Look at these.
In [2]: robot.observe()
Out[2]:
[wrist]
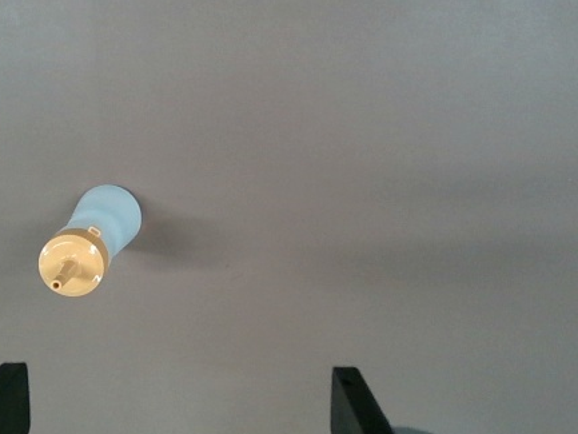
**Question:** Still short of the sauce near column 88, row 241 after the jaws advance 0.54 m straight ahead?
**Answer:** nope

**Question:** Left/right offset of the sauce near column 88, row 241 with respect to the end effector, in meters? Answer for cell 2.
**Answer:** 0.090 m to the left

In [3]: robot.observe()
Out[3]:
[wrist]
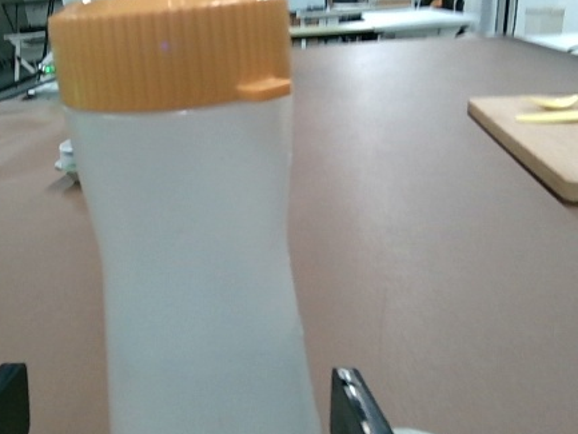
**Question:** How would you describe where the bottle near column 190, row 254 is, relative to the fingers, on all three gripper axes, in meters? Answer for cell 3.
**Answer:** 0.005 m to the right, 0.053 m up and 0.053 m back

